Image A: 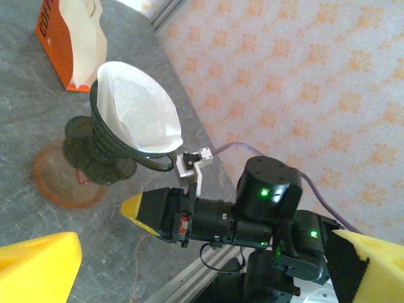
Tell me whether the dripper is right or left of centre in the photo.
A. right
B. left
B
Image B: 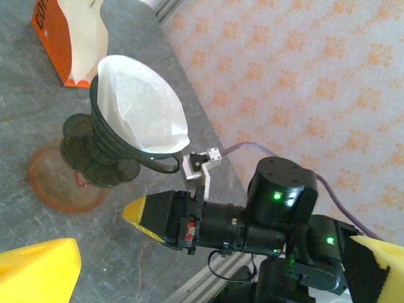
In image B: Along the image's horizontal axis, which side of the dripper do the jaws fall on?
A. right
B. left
A
